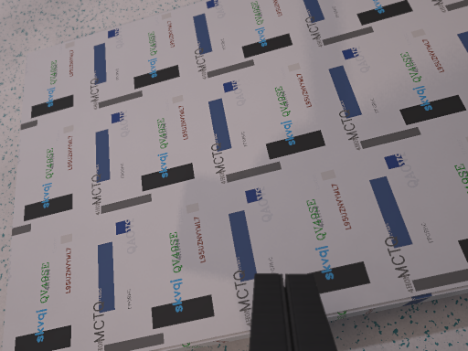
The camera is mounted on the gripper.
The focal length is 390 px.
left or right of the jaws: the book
left
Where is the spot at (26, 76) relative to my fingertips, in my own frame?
12.4cm left / 3.1cm up / 12.0cm forward
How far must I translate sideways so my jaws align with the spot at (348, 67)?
3.3cm right
